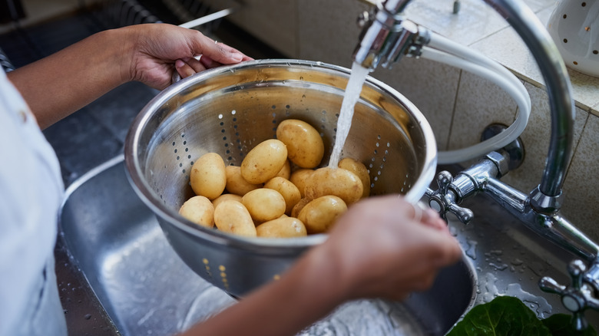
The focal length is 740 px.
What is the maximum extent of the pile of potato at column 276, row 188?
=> The estimate for the length of the pile of potato at column 276, row 188 is 18.6 centimeters.
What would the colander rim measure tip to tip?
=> The physical length of the colander rim comes to roughly 25.3 centimeters.
